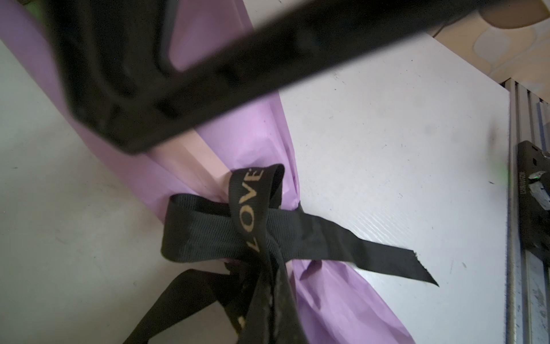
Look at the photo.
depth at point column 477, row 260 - 207 mm
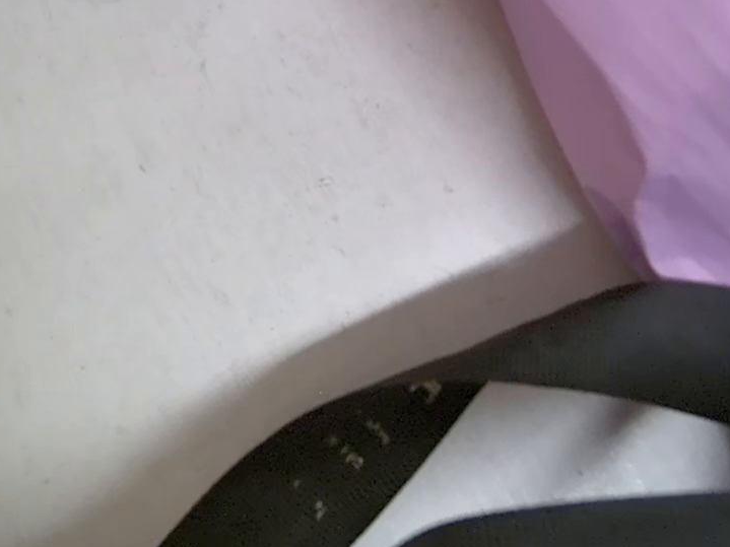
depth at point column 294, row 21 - 134 mm
